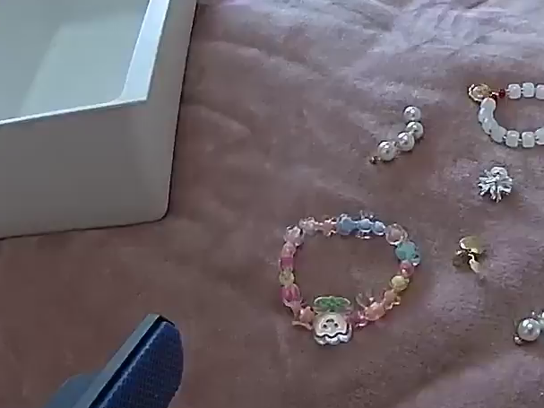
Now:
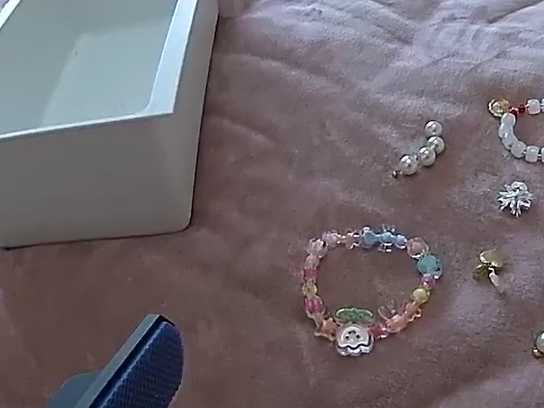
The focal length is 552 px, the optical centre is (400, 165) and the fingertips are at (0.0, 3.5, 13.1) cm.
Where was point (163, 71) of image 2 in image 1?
[138, 58]
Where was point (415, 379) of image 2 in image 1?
[394, 369]
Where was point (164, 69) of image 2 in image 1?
[139, 56]
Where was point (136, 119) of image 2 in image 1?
[111, 107]
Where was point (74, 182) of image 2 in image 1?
[50, 172]
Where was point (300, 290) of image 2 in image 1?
[277, 279]
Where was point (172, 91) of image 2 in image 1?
[146, 77]
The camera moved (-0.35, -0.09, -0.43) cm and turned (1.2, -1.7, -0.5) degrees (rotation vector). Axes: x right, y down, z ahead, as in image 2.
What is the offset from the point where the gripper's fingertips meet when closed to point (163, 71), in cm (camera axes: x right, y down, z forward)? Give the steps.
Match in image 1: (138, 58)
Lens distortion: too large to triangulate
Depth by eye ≈ 28.6 cm
Right of the camera ≈ -13.3 cm
Down from the camera ≈ -5.3 cm
From the fingertips = (right, down, depth) - fingertips = (-13.3, -5.3, 28.6) - (0.0, 3.5, 13.1) = (-13.3, -8.8, 15.5) cm
If I closed now, would that point be between the fingertips? no
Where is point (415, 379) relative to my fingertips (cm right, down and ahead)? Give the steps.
Match in image 1: (394, 369)
Lens distortion: too large to triangulate
Depth by eye ≈ 25.1 cm
Right of the camera ≈ 0.7 cm
Down from the camera ≈ 10.3 cm
From the fingertips = (right, down, depth) - fingertips = (0.7, 10.3, 25.1) - (0.0, 3.5, 13.1) = (0.7, 6.8, 12.0) cm
If I closed now, would that point be between the fingertips? no
